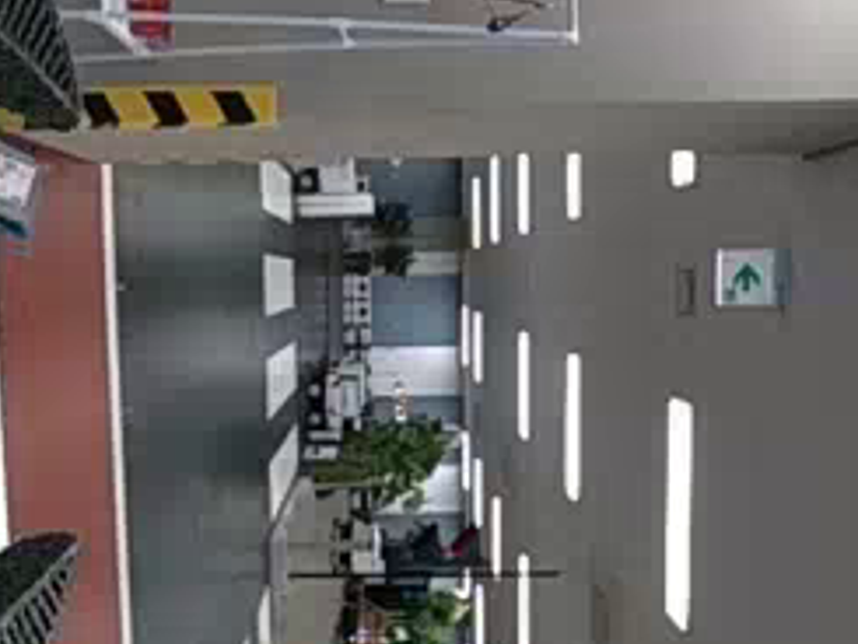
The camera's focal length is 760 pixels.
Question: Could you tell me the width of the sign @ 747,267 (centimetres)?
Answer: ~27 centimeters

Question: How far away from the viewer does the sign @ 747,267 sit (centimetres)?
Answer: ~299 centimeters

